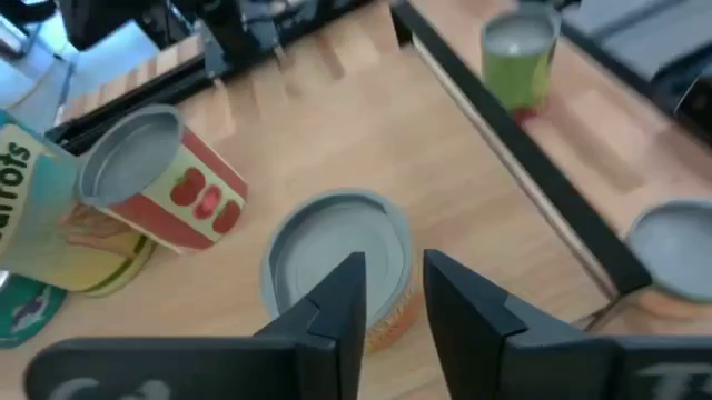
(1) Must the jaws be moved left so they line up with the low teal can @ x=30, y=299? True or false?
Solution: true
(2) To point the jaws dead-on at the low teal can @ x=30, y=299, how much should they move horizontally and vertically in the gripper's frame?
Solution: left 197 mm and down 65 mm
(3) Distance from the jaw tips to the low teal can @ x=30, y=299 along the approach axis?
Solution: 74 mm
